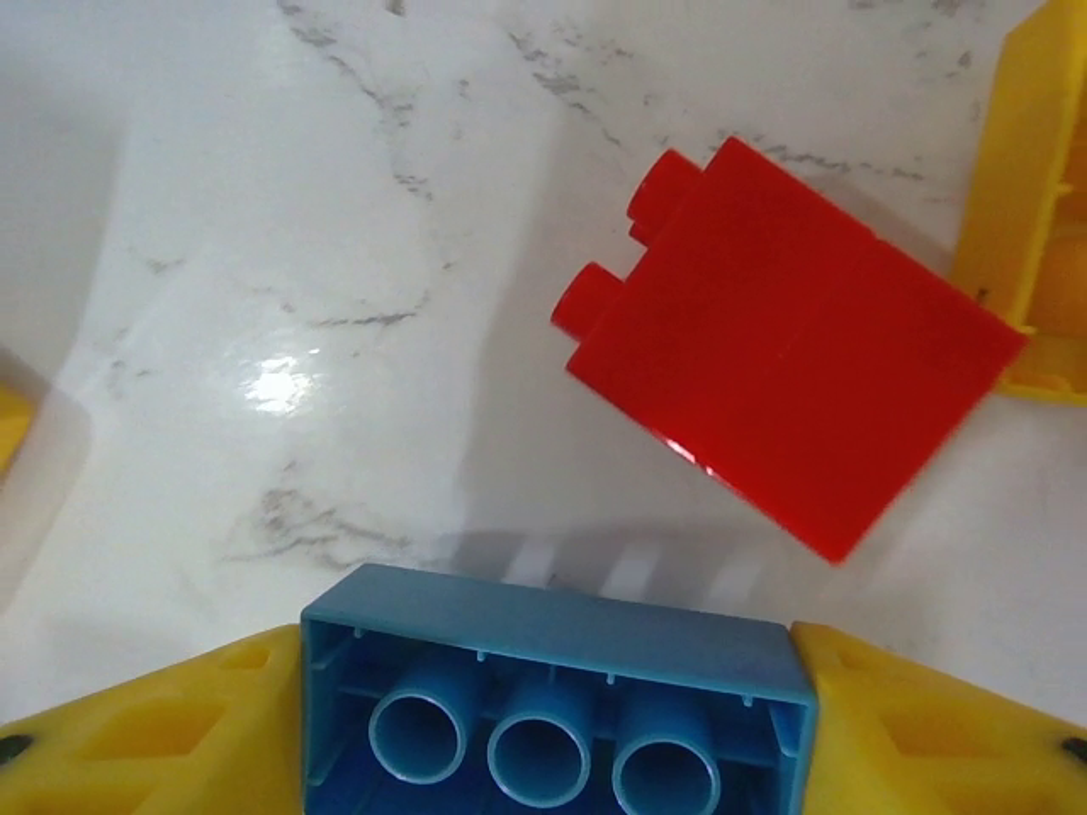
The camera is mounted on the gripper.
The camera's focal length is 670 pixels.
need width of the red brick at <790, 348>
The red brick at <790, 348>: about 4.2 cm.
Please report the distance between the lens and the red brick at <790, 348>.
Close to 7.3 cm.
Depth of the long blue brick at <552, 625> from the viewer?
I'd say 9.1 cm.
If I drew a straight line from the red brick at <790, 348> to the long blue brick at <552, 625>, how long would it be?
It's about 4.8 cm.
